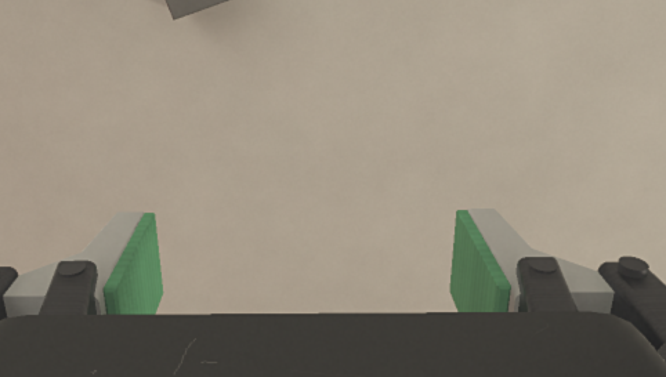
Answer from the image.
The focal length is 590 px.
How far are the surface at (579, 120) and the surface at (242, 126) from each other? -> 5.9 inches
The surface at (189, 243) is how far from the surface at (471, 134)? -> 5.5 inches
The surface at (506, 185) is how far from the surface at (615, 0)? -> 3.6 inches
